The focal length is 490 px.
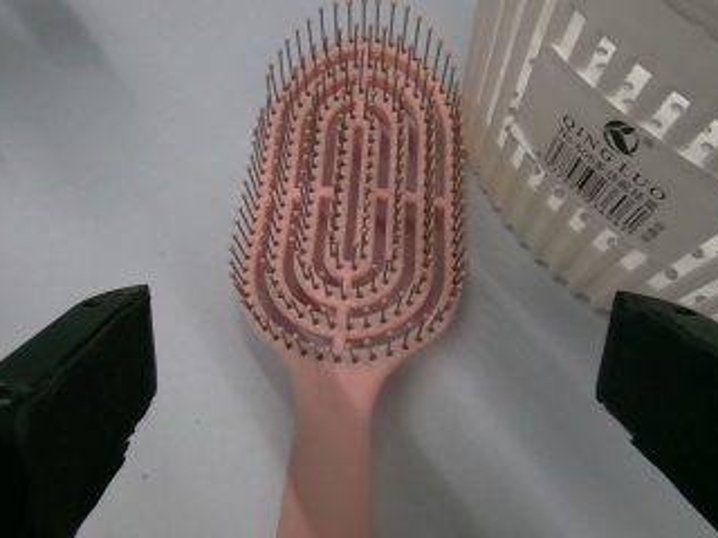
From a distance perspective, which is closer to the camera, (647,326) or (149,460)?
(647,326)

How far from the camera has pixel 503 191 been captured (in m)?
0.153

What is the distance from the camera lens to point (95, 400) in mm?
68

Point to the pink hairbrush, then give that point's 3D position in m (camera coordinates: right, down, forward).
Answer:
[353,240], at (-0.002, -0.009, 0.154)

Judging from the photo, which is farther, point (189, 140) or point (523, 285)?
point (189, 140)

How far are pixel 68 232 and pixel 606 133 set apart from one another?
0.568 ft

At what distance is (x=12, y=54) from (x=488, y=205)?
0.216 m

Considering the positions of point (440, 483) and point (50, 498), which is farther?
point (440, 483)

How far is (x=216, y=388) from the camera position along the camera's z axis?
150mm

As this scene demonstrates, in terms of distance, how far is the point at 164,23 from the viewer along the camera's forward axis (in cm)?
21.1

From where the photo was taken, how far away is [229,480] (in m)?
0.140

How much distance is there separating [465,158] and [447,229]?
0.033 m

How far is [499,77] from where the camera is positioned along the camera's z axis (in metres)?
0.129

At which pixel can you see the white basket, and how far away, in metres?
[638,158], 0.101 metres

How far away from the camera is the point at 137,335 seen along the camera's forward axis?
0.081m

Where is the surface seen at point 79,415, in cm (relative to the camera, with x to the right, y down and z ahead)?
(-3.8, 2.0, 6.4)

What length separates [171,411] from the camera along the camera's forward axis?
148 millimetres

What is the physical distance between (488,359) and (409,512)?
50 millimetres

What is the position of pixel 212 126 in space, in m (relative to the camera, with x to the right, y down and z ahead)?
(-0.058, -0.056, 0.189)
